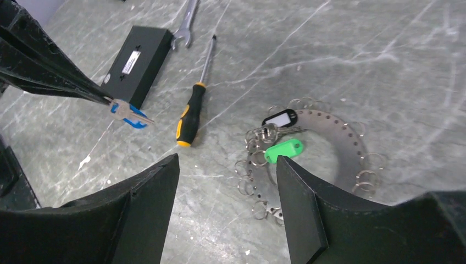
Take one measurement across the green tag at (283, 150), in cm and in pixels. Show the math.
Physical span ~ 4.9 cm
Edge pixels: (265, 158), (302, 143)
Apparent span = sqrt((302 - 265)**2 + (158 - 143)**2) = 40 px
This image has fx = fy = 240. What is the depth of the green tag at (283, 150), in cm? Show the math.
Depth = focal length * physical span / apparent span = 240 * 4.9 / 40 = 29.4 cm
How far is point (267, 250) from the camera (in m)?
0.276
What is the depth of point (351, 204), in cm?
7.0
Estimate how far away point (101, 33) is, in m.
0.564
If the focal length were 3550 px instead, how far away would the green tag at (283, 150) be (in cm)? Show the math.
Depth = focal length * physical span / apparent span = 3550 * 4.9 / 40 = 434.9 cm
